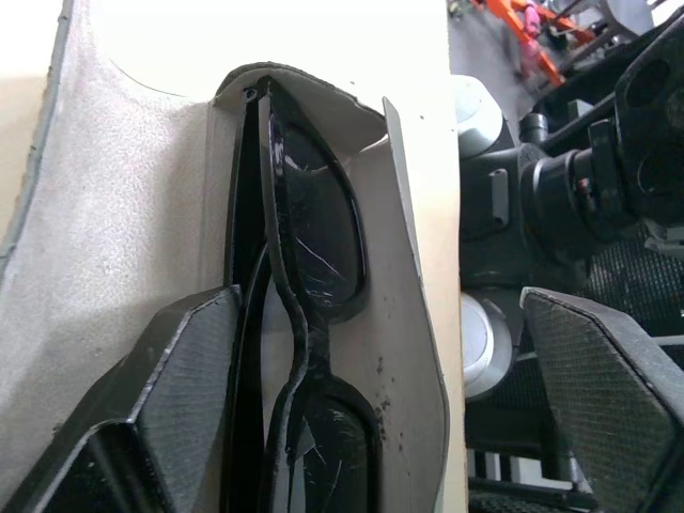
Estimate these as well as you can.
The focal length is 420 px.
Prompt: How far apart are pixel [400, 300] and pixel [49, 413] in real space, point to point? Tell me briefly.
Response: Somewhere around 88 mm.

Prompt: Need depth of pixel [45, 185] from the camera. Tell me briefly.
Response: 95 mm.

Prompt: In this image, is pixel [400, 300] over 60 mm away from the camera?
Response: yes

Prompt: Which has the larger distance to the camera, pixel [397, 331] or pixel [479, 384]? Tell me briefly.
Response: The farther one is pixel [479, 384].

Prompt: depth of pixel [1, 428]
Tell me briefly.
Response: Approximately 80 mm.

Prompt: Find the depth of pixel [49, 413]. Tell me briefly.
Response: Somewhere near 85 mm.

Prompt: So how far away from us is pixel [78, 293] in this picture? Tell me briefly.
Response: About 94 mm from the camera.

